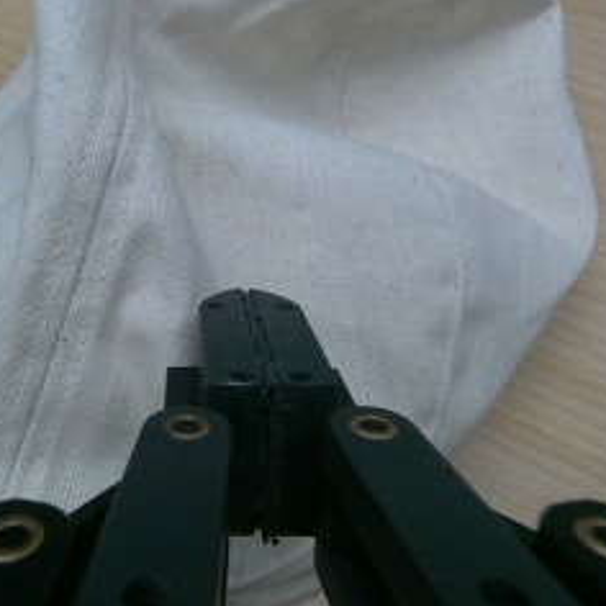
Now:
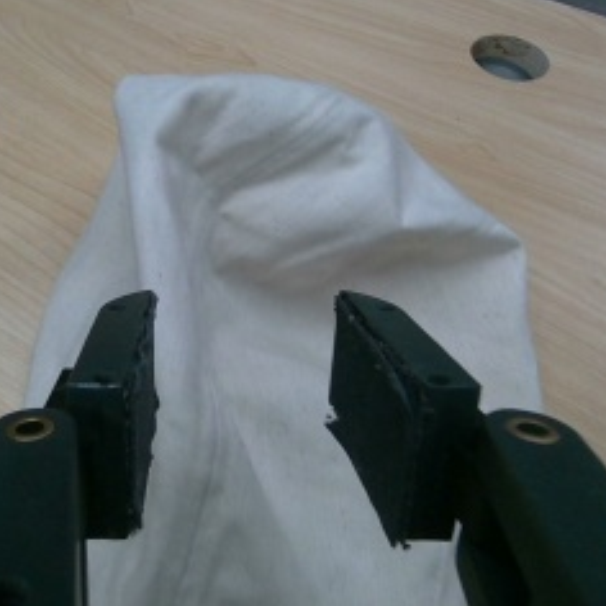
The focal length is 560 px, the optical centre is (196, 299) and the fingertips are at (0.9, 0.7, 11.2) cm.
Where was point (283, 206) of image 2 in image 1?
out of view
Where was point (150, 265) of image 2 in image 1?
out of view
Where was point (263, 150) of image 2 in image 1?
out of view
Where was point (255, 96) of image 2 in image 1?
out of view
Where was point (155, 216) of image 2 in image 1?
out of view
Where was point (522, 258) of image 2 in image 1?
[557, 16]
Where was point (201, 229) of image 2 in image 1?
out of view
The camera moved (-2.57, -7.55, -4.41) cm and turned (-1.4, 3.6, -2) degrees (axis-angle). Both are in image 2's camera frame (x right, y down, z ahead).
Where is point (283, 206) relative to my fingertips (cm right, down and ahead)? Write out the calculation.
Match in image 1: out of view, so can't triangulate
Estimated depth ≈ 20.3 cm
Right of the camera = (x − centre x) × depth / focal length = (283 − 196) × 20.3 / 560 = 3.2 cm
Down from the camera = (y − centre y) × depth / focal length = (206 − 299) × 20.3 / 560 = -3.4 cm
From the fingertips = (right, down, depth) − fingertips = (3.2, -3.4, 20.3) − (0.9, 0.7, 11.2) = (2.3, -4.1, 9.1) cm
Between the fingers? no
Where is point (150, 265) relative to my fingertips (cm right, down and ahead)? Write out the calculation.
Match in image 1: out of view, so can't triangulate
Estimated depth ≈ 17.2 cm
Right of the camera = (x − centre x) × depth / focal length = (150 − 196) × 17.2 / 560 = -1.4 cm
Down from the camera = (y − centre y) × depth / focal length = (265 − 299) × 17.2 / 560 = -1.0 cm
From the fingertips = (right, down, depth) − fingertips = (-1.4, -1.0, 17.2) − (0.9, 0.7, 11.2) = (-2.3, -1.7, 6.0) cm
Between the fingers? no
